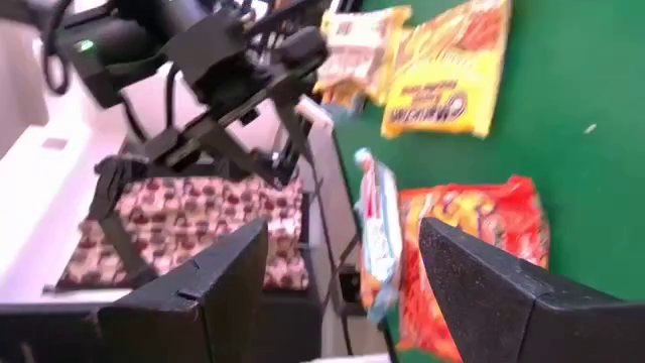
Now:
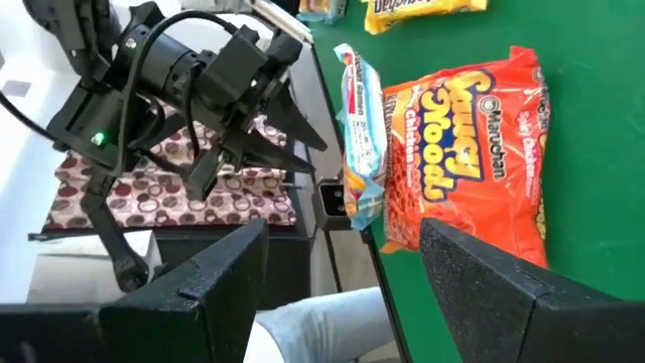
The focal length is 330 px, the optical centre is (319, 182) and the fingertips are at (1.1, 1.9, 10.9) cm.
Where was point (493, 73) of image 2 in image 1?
[496, 197]
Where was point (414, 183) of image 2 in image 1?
[426, 287]
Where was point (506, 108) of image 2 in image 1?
[509, 230]
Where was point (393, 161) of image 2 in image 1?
[408, 264]
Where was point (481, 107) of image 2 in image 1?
[487, 226]
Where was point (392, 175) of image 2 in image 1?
[407, 277]
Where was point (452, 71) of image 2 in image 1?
[460, 187]
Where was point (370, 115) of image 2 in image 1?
[387, 219]
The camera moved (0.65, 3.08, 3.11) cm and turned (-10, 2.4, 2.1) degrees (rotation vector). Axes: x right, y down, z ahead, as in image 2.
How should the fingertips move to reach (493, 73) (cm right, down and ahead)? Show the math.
Match in image 1: (496, 197)
Lens distortion: small
Corrected for the turn = (496, 197) rotated by (10, -2.4, -2.1) degrees = (479, 133)
Disparity in y = 133 − 73 = 60 px
Pixels from centre = 133 − 182 = -49 px
Depth = (focal length × move down − pixels from centre × move ahead) ÷ disparity = (330 × 3.08 − (-49) × 3.11) ÷ 60 = (1016.4 − (-152.39)) ÷ 60 = 1168.79 ÷ 60 = 19.5 cm
Right of the camera = (x − centre x) × depth ÷ focal length = (493 − 319) × 19.5 ÷ 330 = 10.3 cm
Down from the camera = (y − centre y) × depth ÷ focal length = (73 − 182) × 19.5 ÷ 330 = -6.4 cm
From the fingertips = (right, down, depth) − fingertips = (10.3, -6.4, 19.5) − (1.1, 1.9, 10.9) = (9.2, -8.3, 8.6) cm
Would the fingertips close on that exact spot? no
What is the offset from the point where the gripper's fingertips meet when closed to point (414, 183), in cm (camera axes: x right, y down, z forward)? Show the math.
Match in image 1: (426, 287)
Lens distortion: small
Corrected for the turn = (426, 287) rotated by (10, -2.4, -2.1) degrees = (410, 222)
Disparity in y = 222 − 183 = 39 px
Pixels from centre = 222 − 182 = 40 px
Depth = (focal length × move down − pixels from centre × move ahead) ÷ disparity = (330 × 3.08 − 40 × 3.11) ÷ 39 = (1016.4 − 124.4) ÷ 39 = 892 ÷ 39 = 22.9 cm
Right of the camera = (x − centre x) × depth ÷ focal length = (414 − 319) × 22.9 ÷ 330 = 6.6 cm
Down from the camera = (y − centre y) × depth ÷ focal length = (183 − 182) × 22.9 ÷ 330 = 0.1 cm
From the fingertips = (right, down, depth) − fingertips = (6.6, 0.1, 22.9) − (1.1, 1.9, 10.9) = (5.5, -1.8, 12.0) cm
Would the fingertips close on that exact spot? no
